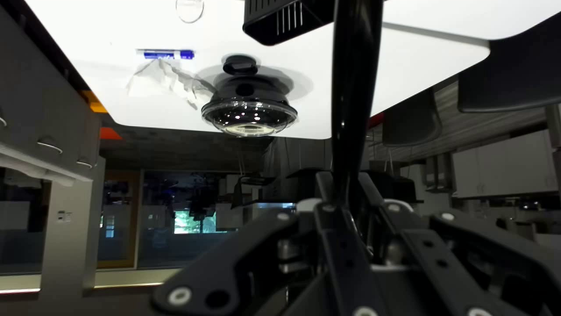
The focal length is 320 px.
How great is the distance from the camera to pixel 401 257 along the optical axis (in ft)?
0.335

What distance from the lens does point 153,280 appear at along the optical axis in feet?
17.170

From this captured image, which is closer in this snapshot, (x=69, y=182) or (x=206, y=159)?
(x=69, y=182)

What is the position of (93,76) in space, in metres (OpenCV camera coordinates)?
(-0.473, -0.206, 0.804)

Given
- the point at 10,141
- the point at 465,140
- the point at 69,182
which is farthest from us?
the point at 465,140

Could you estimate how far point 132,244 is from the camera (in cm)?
590.5

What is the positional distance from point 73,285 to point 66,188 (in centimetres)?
127.4

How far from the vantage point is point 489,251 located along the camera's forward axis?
4.08 inches

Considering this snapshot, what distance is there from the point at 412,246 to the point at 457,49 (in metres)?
0.730

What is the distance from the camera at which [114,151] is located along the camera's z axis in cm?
498.3

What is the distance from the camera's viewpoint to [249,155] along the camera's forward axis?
209.75 inches

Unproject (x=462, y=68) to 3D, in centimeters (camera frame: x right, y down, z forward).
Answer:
(43.5, -21.9, 78.0)

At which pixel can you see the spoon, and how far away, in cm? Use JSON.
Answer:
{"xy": [356, 74], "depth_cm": 12.4}

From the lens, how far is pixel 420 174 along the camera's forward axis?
224.58 inches

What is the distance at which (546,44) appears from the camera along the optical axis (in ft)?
2.912

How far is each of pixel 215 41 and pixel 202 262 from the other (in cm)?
62.6

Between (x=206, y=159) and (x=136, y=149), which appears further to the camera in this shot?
(x=206, y=159)

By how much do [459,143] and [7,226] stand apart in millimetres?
7284
